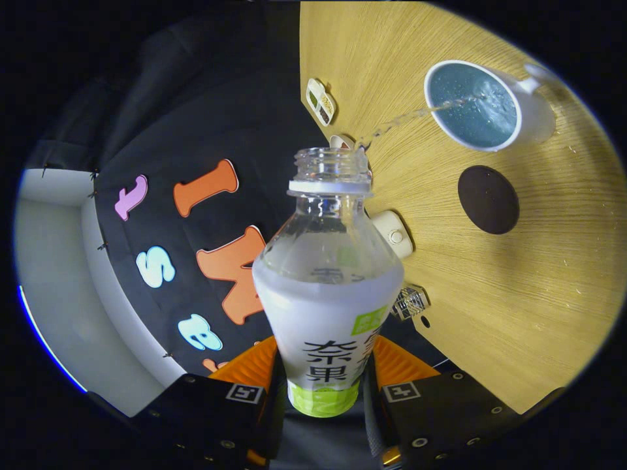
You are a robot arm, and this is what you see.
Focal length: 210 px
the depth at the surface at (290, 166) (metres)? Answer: 0.714 m.
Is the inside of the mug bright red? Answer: No, the inside of the mug is a blue-teal colour.
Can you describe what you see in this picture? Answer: A gripper with orange and black fingers holds a plastic bottle pouring clear liquid into a mug on a light wooden table, with a dark round disc nearby and colourful letters on a black backdrop.
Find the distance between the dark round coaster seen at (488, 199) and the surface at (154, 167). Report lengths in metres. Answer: 1.149 m.
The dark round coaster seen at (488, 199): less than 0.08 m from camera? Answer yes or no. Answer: No.
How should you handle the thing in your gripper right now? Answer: Hold it firmly without squeezing hard, and keep it tilted steadily so the liquid doesn't surge or miss its target.
